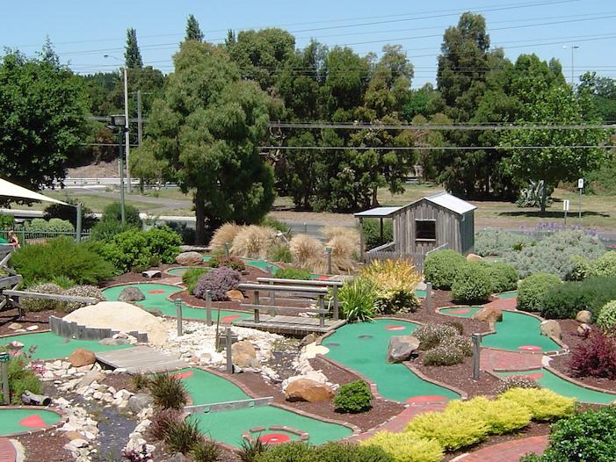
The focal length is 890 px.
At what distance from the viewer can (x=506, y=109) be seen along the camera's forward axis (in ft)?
207

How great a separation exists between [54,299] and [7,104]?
20.7 meters

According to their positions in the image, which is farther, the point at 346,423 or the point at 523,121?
the point at 523,121

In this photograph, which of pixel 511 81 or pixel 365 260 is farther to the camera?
pixel 511 81

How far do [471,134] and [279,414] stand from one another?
5373cm

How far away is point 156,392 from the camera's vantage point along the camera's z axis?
14.2m

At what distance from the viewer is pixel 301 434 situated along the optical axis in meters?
12.7

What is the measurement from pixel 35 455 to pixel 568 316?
1388 cm

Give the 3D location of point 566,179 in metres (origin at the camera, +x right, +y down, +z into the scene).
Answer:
(16.41, -3.27, 55.87)

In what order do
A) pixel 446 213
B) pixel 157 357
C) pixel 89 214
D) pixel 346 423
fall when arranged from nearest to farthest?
pixel 346 423
pixel 157 357
pixel 446 213
pixel 89 214

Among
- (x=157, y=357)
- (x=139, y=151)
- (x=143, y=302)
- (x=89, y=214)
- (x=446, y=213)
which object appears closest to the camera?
(x=157, y=357)

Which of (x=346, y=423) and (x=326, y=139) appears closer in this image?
(x=346, y=423)

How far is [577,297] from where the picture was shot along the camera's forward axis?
69.6 feet

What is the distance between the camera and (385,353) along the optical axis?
60.0 feet

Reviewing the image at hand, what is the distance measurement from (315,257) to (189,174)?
905 centimetres

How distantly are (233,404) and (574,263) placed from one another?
587 inches

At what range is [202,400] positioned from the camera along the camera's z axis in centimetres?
1503

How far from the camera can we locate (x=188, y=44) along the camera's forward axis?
3915cm

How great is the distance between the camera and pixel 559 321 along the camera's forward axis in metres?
21.3

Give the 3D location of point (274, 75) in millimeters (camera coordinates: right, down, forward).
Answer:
(-2397, -11197, 64739)

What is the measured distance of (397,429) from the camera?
501 inches

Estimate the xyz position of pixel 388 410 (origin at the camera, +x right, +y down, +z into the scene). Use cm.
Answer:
(128, 286, 1395)

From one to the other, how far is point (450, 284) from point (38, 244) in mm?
12116
